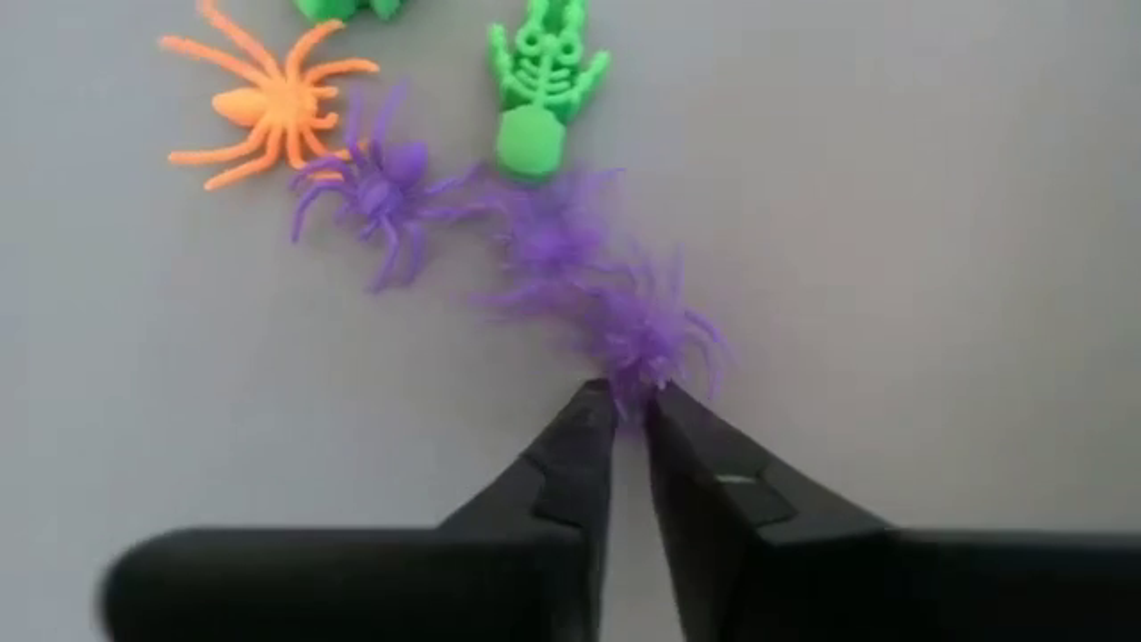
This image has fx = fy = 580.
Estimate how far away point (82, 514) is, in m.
0.087
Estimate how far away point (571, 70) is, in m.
0.089
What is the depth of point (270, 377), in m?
0.087
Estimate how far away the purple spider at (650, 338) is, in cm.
9.3
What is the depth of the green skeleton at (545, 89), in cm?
9.1
